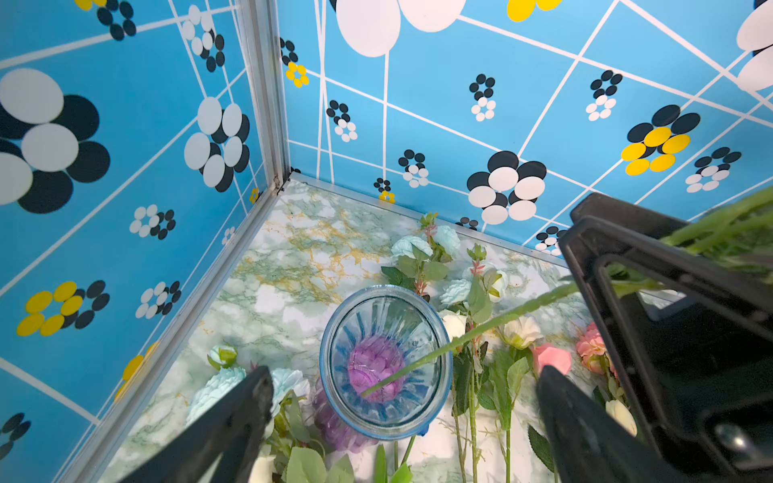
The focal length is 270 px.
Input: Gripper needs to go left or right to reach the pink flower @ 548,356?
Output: right
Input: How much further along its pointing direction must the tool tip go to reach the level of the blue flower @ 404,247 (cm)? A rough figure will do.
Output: ~35 cm
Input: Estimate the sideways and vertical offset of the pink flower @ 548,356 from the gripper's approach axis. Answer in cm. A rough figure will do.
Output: right by 24 cm, then down by 28 cm
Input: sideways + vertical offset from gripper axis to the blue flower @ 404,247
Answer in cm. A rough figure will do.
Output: right by 1 cm, then down by 16 cm
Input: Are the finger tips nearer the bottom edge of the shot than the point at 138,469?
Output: no
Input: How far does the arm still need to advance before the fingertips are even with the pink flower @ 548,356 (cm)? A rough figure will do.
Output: ~23 cm
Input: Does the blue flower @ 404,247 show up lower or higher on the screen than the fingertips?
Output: higher
